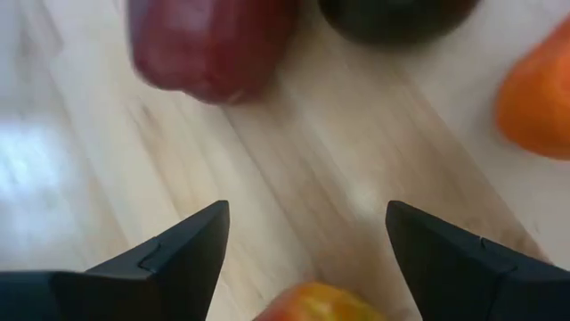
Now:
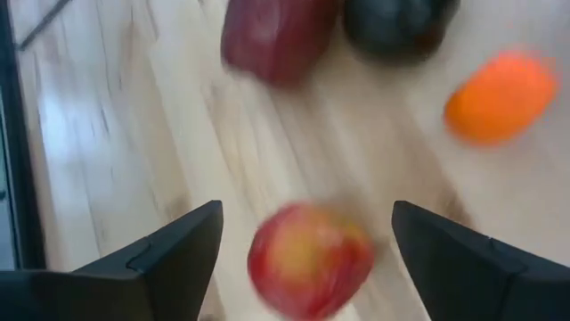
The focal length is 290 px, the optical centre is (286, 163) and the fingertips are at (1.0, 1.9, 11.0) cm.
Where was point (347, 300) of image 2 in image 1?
out of view
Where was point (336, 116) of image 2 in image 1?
[319, 123]
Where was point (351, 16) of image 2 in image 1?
out of view
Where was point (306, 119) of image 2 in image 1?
[279, 136]
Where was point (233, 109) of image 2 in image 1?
[175, 134]
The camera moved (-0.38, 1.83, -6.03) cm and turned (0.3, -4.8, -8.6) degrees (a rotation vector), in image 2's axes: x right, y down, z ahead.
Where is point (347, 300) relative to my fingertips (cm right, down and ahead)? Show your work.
In image 1: out of view, so can't triangulate
Depth by eye: about 13.6 cm
Right of the camera = (x - centre x) * depth / focal length = (347 - 286) * 13.6 / 290 = 2.9 cm
Down from the camera = (y - centre y) * depth / focal length = (300 - 163) * 13.6 / 290 = 6.4 cm
Offset = (right, down, depth) - fingertips = (2.9, 6.4, 13.6) - (1.0, 1.9, 11.0) = (1.9, 4.5, 2.6) cm
Is that point where the fingertips would close? no
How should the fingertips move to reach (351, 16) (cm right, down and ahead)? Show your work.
In image 1: out of view, so can't triangulate
Depth by eye: about 14.3 cm
Right of the camera = (x - centre x) * depth / focal length = (351 - 286) * 14.3 / 290 = 3.2 cm
Down from the camera = (y - centre y) * depth / focal length = (16 - 163) * 14.3 / 290 = -7.2 cm
Offset = (right, down, depth) - fingertips = (3.2, -7.2, 14.3) - (1.0, 1.9, 11.0) = (2.2, -9.1, 3.3) cm
Is that point where the fingertips would close? no
